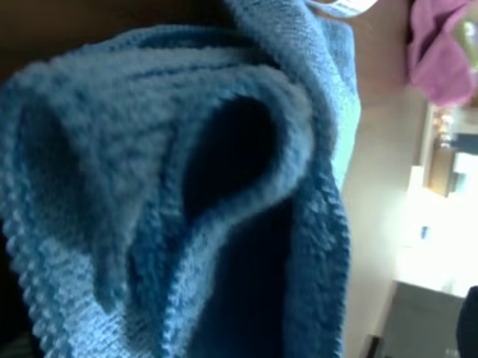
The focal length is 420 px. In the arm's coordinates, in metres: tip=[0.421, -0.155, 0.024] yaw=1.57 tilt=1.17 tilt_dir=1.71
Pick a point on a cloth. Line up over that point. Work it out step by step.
Cloth: pixel (171, 136)
Going straight down, the gripper lands at: (130, 261)
Offset right in the picture ≈ -0.021 m (measured parallel to the ground, though from here the point appears right of the landing spot)
Offset up in the picture ≈ 0.044 m
Picture right, in the arm's axes = (cos(yaw), sin(yaw)) = (cos(1.57), sin(1.57)) = (0.001, 1.000)
Picture up, in the arm's axes = (-sin(yaw), cos(yaw)) = (-1.000, 0.001)
Move = offset right × picture right + offset up × picture up = -0.021 × (0.001, 1.000) + 0.044 × (-1.000, 0.001) = (-0.044, -0.021) m
Target = tip + move = (0.421, -0.155) + (-0.044, -0.021) = (0.377, -0.176) m
Length of the move = √((-0.044)² + (-0.021)²) = 0.049 m
Lined up already (within 0.02 m)? 0.049 ≥ 0.02, so no
